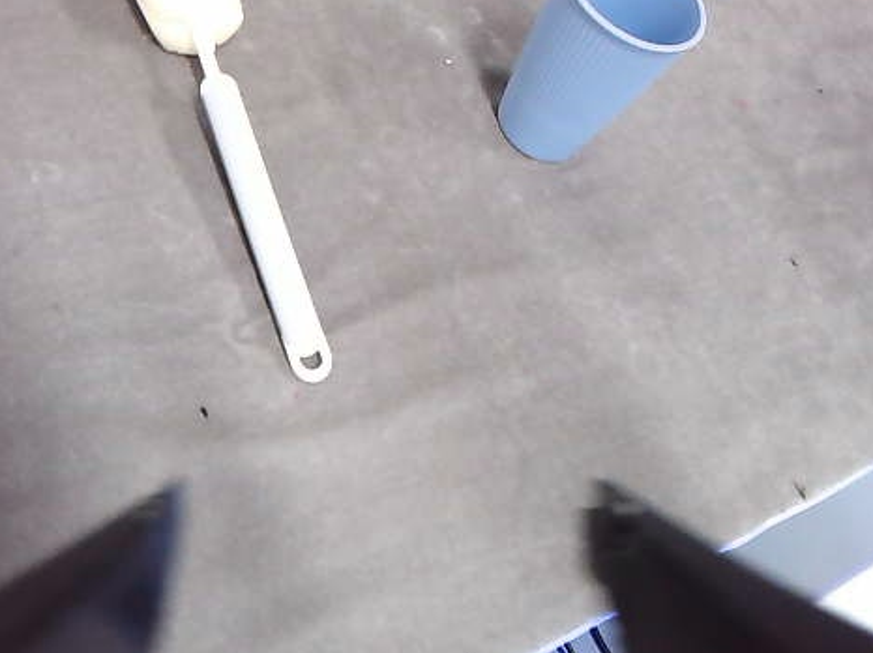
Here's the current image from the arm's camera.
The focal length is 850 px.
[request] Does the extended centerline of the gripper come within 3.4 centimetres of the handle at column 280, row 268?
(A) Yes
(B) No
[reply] B
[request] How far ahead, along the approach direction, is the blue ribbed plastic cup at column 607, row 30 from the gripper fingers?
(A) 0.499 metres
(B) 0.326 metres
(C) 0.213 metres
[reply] B
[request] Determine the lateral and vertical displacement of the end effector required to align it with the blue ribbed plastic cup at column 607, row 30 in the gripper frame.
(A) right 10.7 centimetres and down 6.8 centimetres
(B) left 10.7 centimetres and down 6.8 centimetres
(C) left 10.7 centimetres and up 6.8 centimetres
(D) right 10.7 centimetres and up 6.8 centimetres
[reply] D
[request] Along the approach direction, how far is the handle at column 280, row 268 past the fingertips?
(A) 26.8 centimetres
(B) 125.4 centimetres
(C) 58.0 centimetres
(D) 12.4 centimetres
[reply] A
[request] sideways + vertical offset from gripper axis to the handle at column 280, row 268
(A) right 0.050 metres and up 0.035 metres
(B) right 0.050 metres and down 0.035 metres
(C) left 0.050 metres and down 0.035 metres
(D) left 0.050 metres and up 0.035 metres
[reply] C
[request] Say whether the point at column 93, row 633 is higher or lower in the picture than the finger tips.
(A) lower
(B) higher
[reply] A
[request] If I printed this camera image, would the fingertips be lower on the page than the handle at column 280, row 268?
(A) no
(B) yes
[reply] B
